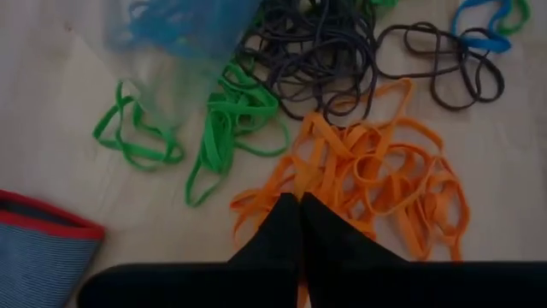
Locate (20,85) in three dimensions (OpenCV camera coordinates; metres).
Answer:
(-0.197, -0.055, 0.212)

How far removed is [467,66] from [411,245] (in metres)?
0.137

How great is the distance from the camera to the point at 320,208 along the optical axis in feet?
0.294

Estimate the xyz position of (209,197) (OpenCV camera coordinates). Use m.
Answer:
(-0.043, 0.027, 0.183)

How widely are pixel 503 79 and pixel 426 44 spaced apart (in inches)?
2.30

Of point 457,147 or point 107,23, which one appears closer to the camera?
point 457,147

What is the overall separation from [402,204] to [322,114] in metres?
0.077

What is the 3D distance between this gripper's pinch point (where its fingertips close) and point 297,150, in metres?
0.081

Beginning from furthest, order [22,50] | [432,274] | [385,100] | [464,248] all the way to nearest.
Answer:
[22,50] > [385,100] > [464,248] > [432,274]

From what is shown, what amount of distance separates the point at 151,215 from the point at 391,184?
15.4 centimetres

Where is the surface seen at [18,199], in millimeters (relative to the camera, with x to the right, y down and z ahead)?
(-163, 27, 174)

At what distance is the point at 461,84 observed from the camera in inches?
7.73

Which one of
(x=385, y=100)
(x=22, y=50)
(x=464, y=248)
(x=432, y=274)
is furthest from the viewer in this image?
(x=22, y=50)

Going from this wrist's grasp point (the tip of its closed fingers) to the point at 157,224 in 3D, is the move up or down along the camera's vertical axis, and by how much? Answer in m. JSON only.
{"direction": "down", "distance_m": 0.025}

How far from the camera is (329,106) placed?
7.54 inches

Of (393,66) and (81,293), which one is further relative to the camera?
(393,66)

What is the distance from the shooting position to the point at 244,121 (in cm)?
19.0

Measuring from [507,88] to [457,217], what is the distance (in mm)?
102

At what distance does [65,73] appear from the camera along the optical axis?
0.699ft

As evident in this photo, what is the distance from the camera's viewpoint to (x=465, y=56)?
0.197 m

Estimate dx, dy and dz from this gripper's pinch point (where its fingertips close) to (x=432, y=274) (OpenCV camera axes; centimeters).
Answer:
(1.0, -0.4, -7.4)

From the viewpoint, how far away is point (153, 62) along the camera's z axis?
21.1 centimetres

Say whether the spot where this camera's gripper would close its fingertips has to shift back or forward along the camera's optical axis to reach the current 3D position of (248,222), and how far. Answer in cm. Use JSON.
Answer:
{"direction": "forward", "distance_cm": 6.7}

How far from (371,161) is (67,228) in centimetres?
18.8

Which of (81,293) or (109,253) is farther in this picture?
(109,253)

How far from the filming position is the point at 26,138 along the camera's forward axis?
0.200 metres

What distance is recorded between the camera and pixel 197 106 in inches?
7.86
